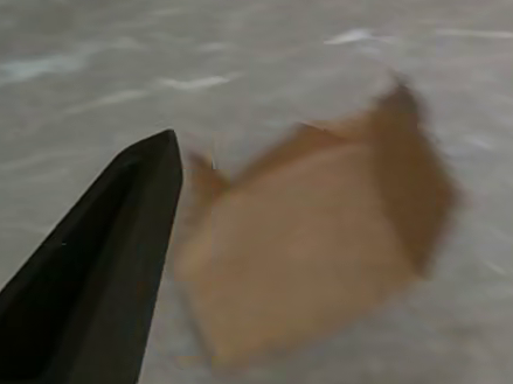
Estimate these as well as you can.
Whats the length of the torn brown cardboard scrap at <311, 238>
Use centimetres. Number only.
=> 10.9
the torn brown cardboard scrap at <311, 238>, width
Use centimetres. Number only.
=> 7.7
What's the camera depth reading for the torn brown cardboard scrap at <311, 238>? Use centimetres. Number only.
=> 28.6
